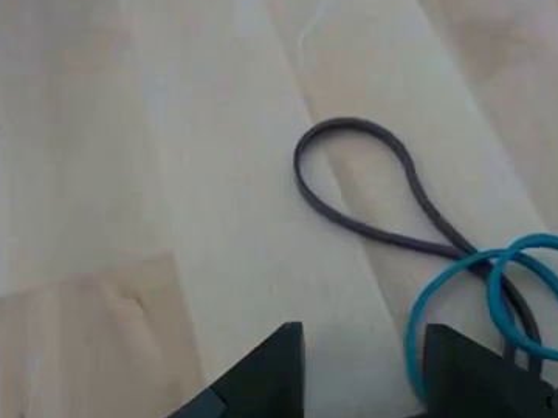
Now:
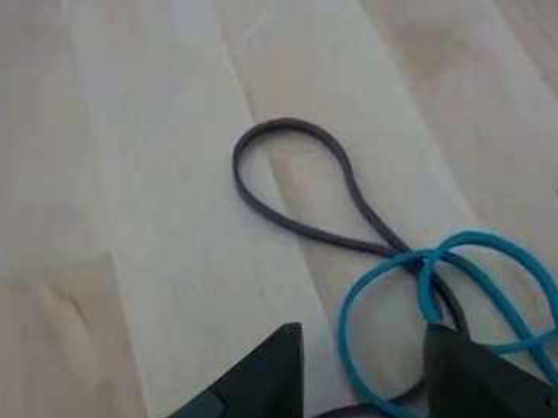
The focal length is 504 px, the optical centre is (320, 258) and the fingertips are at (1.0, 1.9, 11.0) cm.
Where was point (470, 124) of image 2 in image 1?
[534, 122]
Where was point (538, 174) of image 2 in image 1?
out of view
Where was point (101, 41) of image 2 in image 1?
[158, 40]
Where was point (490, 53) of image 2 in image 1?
[553, 49]
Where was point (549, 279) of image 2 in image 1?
out of view
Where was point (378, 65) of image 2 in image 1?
[438, 63]
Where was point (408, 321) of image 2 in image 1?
[476, 325]
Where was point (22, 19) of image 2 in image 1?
[82, 19]
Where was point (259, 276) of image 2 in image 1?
[323, 277]
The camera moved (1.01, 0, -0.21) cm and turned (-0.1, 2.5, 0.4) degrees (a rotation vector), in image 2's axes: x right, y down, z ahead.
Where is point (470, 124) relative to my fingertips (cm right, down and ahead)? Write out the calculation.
Same point in image 1: (534, 122)
Lens distortion: small
With the camera's turn undone = (534, 122) rotated by (0.1, -2.5, -0.4) degrees = (508, 122)
Disparity in x = 508 − 470 = 38 px
Pixels from centre = 508 − 320 = 188 px
Depth = (focal length × move right − pixels from centre × move ahead) ÷ disparity = (504 × 1.01 − 188 × (-0.21)) ÷ 38 = (509.04 − (-39.48)) ÷ 38 = 548.52 ÷ 38 = 14.4 cm
Right of the camera = (x − centre x) × depth ÷ focal length = (470 − 320) × 14.4 ÷ 504 = 4.3 cm
Down from the camera = (y − centre y) × depth ÷ focal length = (124 − 258) × 14.4 ÷ 504 = -3.8 cm
Offset = (right, down, depth) − fingertips = (4.3, -3.8, 14.4) − (1.0, 1.9, 11.0) = (3.3, -5.7, 3.4) cm
Is that point where the fingertips would close? no
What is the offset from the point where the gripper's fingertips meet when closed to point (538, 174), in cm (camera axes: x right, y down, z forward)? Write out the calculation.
Same point in image 1: out of view, so can't triangulate
Depth ≈ 13.9 cm
Right of the camera = (x − centre x) × depth ÷ focal length = (538 − 320) × 13.9 ÷ 504 = 6.0 cm
Down from the camera = (y − centre y) × depth ÷ focal length = (174 − 258) × 13.9 ÷ 504 = -2.3 cm
Offset = (right, down, depth) − fingertips = (6.0, -2.3, 13.9) − (1.0, 1.9, 11.0) = (5.0, -4.2, 2.9) cm
Is that point where the fingertips would close? no
